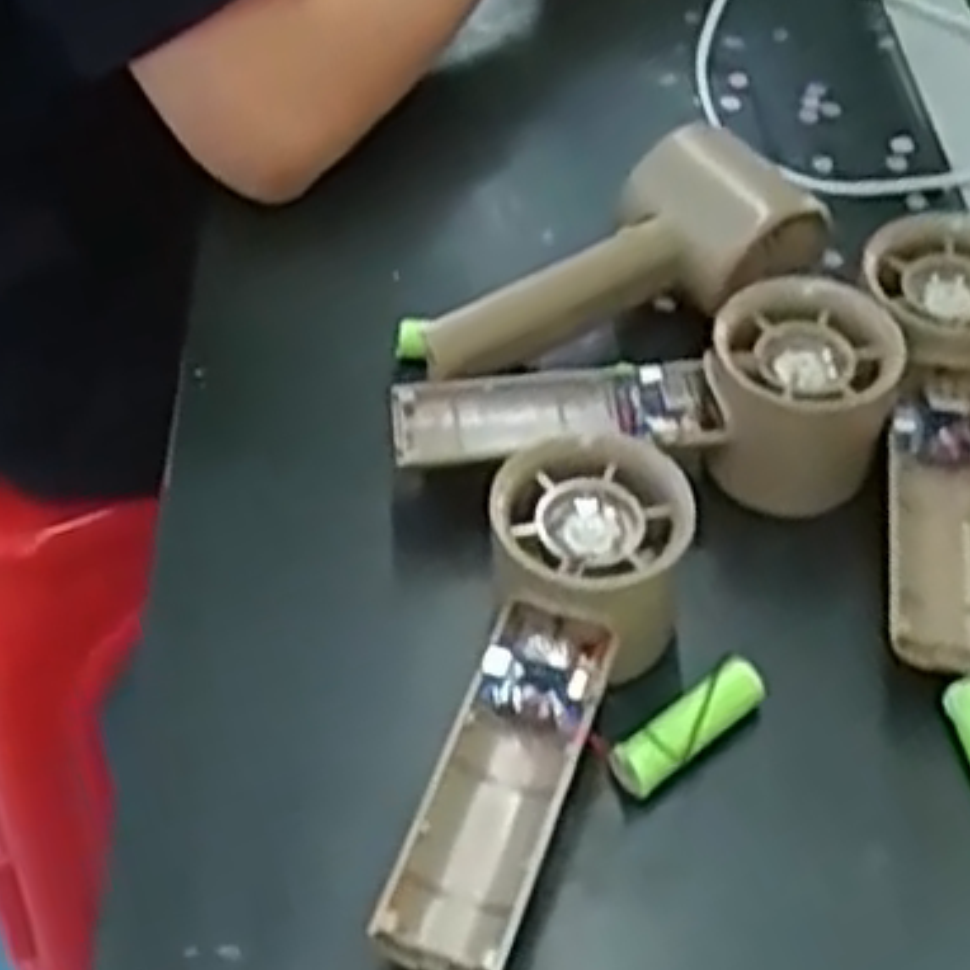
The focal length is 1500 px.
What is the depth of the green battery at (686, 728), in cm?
42.8
